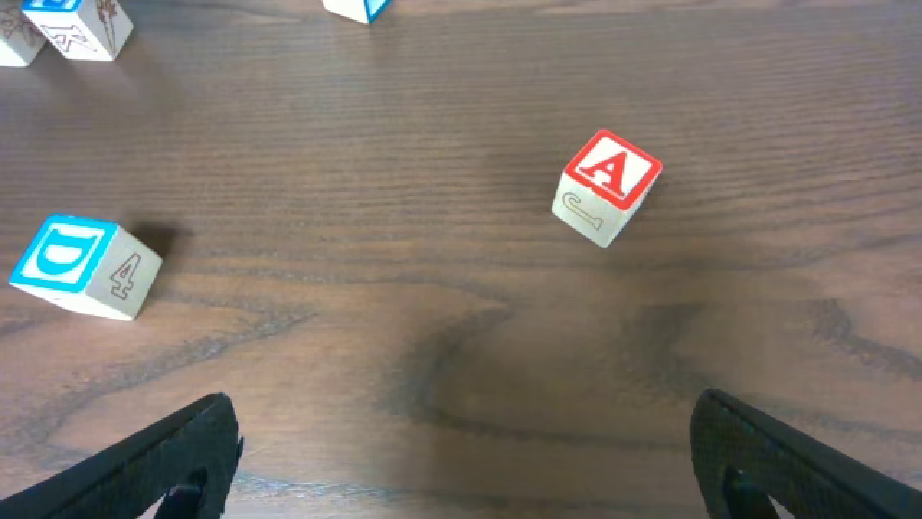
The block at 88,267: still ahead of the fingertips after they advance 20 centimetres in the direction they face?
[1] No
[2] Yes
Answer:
[1] No
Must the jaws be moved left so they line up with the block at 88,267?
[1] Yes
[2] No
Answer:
[1] Yes
